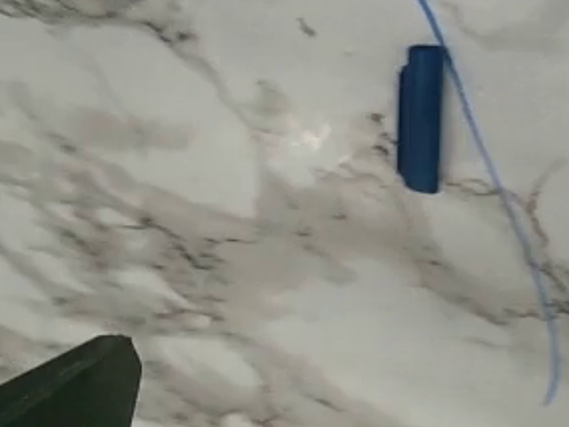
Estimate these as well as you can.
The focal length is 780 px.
Prompt: How do the spot at (352,144) and the spot at (204,322) compare, which is closer to the camera?
Response: The spot at (352,144).

Prompt: In this image, which is closer: the spot at (86,216) or the spot at (506,274)?
Response: The spot at (506,274).

Prompt: Which would the camera see as farther away: the spot at (222,304) or the spot at (476,12)?
Response: The spot at (222,304).

